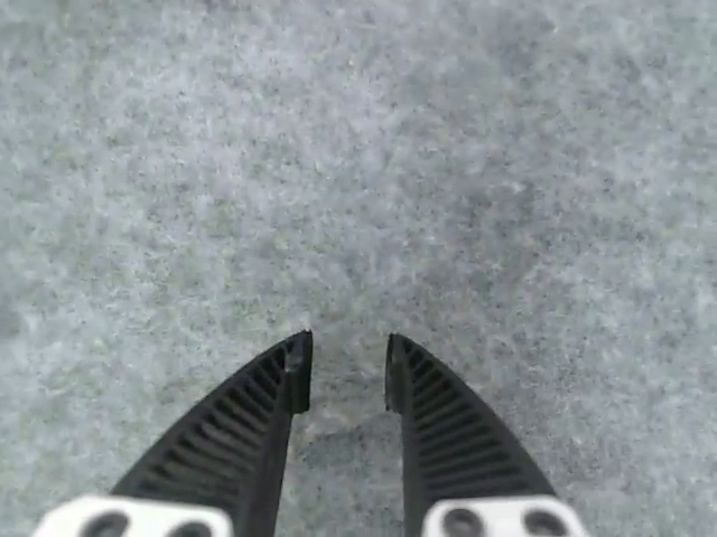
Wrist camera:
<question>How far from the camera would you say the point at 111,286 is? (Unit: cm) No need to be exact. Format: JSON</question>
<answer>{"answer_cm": 14}</answer>
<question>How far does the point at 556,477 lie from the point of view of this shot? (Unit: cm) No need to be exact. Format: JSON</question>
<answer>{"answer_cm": 14}</answer>
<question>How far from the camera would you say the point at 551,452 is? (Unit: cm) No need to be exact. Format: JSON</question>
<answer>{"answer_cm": 14}</answer>
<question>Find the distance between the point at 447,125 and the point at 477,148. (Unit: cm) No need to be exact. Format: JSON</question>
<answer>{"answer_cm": 1}</answer>
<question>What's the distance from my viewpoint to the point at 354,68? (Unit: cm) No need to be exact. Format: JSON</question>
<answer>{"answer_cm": 15}</answer>
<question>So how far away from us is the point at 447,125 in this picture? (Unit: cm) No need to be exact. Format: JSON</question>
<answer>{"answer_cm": 15}</answer>
